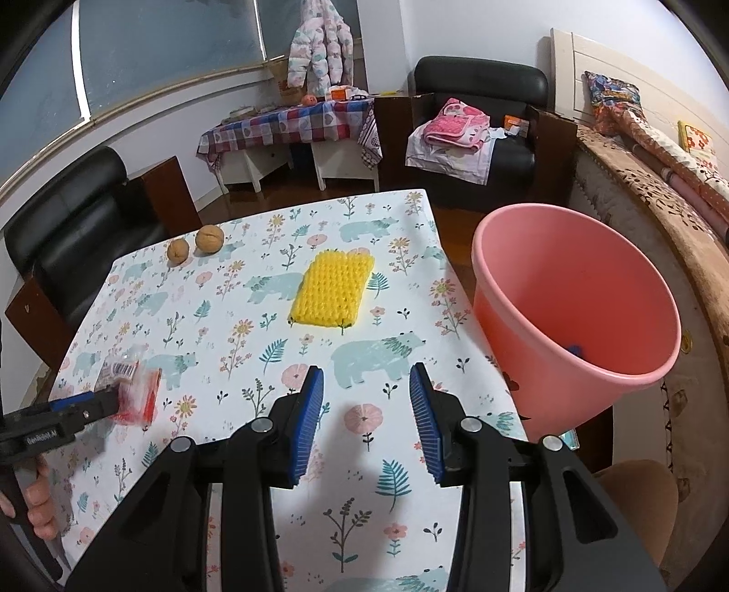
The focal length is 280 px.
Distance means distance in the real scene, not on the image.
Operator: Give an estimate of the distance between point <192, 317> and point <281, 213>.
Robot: 17.8 cm
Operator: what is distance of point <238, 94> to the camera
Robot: 159.0 cm
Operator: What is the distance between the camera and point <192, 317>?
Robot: 24.3 cm
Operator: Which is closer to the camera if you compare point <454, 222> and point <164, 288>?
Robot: point <164, 288>
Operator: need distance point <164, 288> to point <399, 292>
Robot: 28.2 cm
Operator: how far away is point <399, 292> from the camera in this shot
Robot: 23.8 cm
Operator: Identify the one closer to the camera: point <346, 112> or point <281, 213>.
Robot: point <281, 213>
